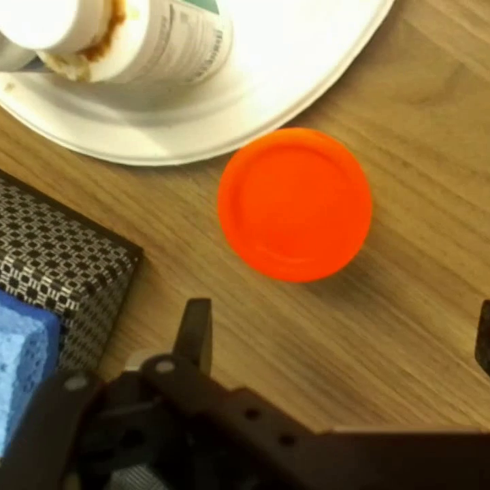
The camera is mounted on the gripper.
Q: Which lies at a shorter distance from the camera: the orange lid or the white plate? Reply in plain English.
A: Weighing the orange lid against the white plate for camera distance, the nearer is the orange lid.
